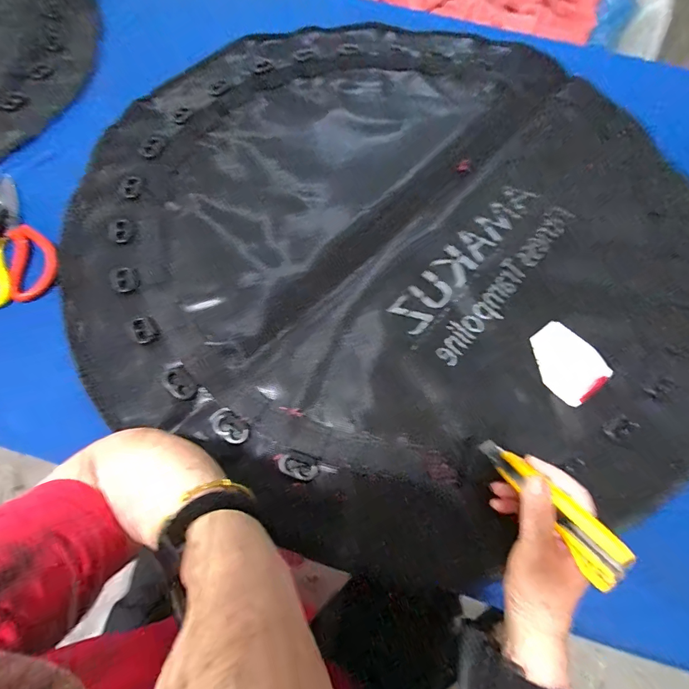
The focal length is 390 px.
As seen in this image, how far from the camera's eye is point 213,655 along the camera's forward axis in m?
0.14

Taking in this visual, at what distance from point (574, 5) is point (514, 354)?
4.634 ft

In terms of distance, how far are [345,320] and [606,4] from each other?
1.60m

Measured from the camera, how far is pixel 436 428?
0.43 m

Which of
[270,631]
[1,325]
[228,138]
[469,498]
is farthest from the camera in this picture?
[228,138]

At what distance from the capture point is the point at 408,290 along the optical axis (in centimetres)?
50.2

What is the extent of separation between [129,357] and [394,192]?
43.2cm

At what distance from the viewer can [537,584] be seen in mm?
318

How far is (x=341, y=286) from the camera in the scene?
504 mm

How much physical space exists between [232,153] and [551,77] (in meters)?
0.58

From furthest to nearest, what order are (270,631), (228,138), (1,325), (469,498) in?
(228,138) → (1,325) → (469,498) → (270,631)

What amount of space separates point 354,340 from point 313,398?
86 millimetres

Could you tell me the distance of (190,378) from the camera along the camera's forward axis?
0.43 meters

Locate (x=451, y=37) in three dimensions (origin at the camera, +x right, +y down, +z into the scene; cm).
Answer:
(21.3, -61.6, 81.3)

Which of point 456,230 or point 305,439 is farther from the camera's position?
point 456,230

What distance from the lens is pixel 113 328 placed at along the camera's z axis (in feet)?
1.48

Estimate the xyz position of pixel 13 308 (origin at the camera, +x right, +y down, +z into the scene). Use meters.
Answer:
(-0.399, -0.043, 0.459)

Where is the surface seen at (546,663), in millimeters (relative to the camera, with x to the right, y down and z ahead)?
(164, 260, 311)

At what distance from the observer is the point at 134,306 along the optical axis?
470 mm

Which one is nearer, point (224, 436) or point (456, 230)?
point (224, 436)

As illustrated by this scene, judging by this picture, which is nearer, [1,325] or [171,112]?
[1,325]

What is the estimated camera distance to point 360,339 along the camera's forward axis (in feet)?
1.54

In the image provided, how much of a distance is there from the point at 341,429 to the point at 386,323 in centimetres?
14.4
